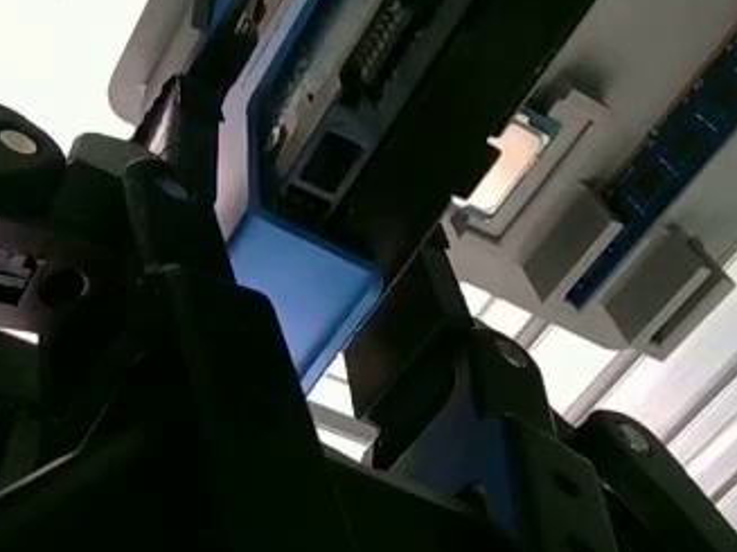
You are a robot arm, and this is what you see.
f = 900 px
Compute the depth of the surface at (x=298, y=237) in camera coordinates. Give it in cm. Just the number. 11.8
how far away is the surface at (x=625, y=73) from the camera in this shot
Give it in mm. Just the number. 280
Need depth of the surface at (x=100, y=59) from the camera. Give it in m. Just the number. 0.260
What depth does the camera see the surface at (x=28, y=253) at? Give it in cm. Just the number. 10.3
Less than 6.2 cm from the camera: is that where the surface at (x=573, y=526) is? No.
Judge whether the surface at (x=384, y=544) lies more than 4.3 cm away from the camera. Yes.
